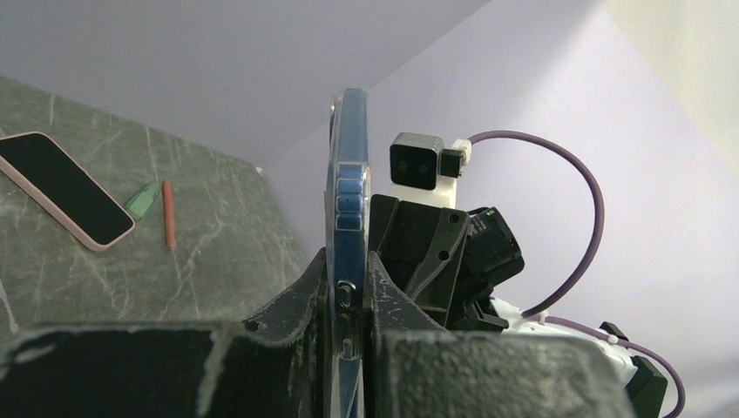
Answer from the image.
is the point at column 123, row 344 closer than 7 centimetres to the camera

Yes

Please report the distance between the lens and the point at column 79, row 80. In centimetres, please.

About 51.3 centimetres.

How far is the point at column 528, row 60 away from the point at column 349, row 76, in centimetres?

~41.5 centimetres

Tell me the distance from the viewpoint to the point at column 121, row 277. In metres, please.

I'd say 0.432 metres.

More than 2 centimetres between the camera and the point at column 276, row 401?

Yes

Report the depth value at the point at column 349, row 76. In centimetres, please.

That's 85.4 centimetres.

